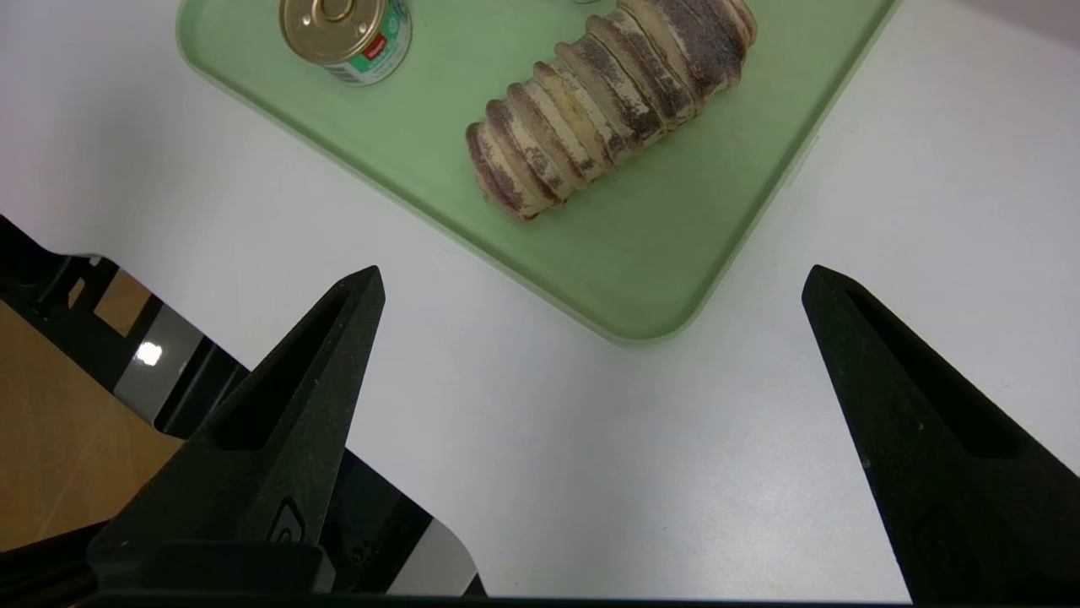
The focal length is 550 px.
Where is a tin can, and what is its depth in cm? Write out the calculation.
Location: (350, 35)
Endpoints: (287, 43), (409, 43)
Size in the image = 409 − 287 = 122 px
True size ≈ 6.7 cm
Distance from the camera = focal length × true size ÷ size in the image = 550 × 6.7 ÷ 122 = 30.2 cm
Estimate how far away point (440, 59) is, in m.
0.320
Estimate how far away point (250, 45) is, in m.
0.352
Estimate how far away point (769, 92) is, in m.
0.277
